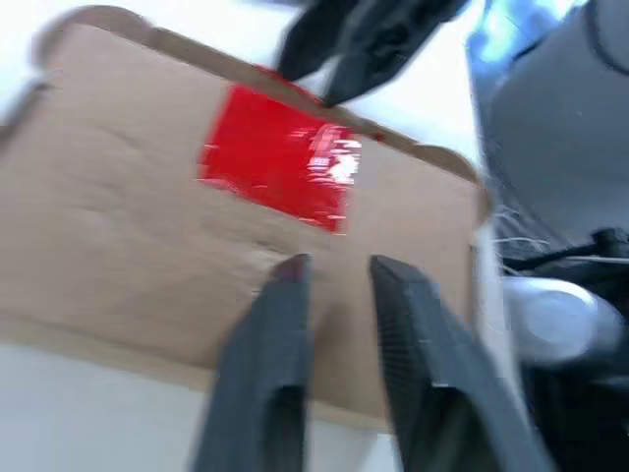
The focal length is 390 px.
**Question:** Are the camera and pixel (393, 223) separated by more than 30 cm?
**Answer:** No

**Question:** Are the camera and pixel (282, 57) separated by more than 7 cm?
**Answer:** Yes

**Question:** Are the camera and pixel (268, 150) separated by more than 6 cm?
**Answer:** Yes

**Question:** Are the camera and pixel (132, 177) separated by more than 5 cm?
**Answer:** Yes

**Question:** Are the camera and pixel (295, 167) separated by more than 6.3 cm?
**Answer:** Yes

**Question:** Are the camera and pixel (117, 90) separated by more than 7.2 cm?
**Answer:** Yes

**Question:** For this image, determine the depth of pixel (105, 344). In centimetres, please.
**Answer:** 9.0 cm

